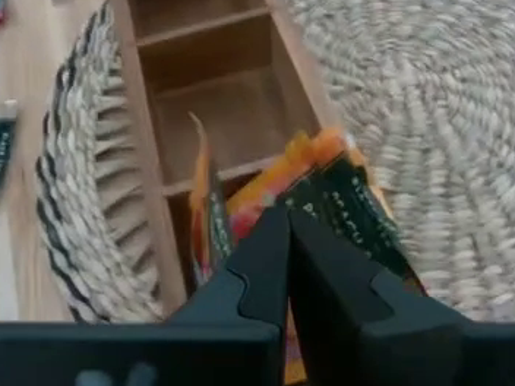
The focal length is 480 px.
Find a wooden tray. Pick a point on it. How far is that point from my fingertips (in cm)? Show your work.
Where the fingertips would meet: pixel (285, 222), depth: about 10.9 cm
Wooden tray: pixel (217, 60), depth: about 23.7 cm
Forward = object depth - fingertip depth = 23.7 - 10.9 = 12.8 cm
Right of the fingertips: about -2.2 cm
Down from the fingertips: about -5.9 cm
Distance = sqrt(forward^2 + right^2 + down^2) = sqrt(12.8^2 + (-2.2)^2 + (-5.9)^2) = 14.3 cm
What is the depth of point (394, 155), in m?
0.228
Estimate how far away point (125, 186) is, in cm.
23.3
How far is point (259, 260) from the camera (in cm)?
7.8
